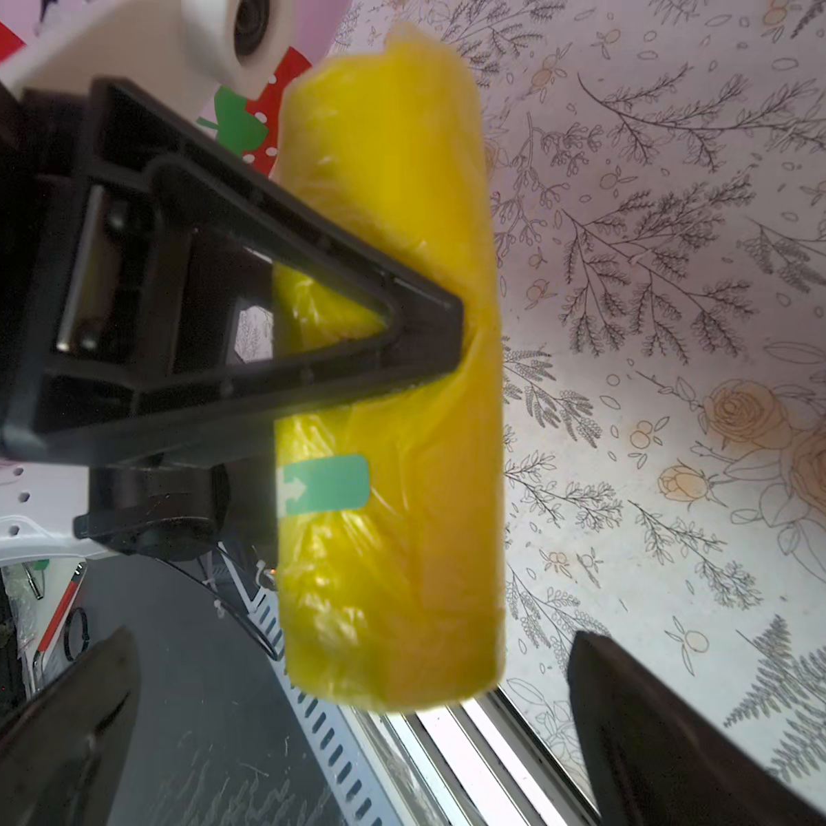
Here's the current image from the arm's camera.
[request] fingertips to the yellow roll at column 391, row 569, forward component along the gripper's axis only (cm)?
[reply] 0.9 centimetres
